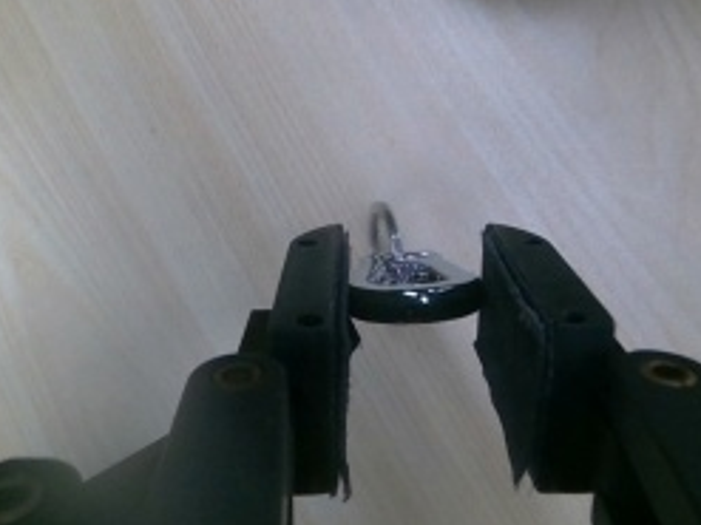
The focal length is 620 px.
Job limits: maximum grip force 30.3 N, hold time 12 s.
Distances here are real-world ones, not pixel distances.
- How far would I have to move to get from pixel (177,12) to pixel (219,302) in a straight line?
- 8.4 cm
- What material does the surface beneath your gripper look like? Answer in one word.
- Wood
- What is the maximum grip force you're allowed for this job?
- 30.3 N
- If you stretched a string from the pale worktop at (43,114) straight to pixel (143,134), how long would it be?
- 3.1 cm
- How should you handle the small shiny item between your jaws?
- Keep a gentle, steady grip
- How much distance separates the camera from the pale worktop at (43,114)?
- 17.9 cm
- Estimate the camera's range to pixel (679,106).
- 16.5 cm
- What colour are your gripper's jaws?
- Black
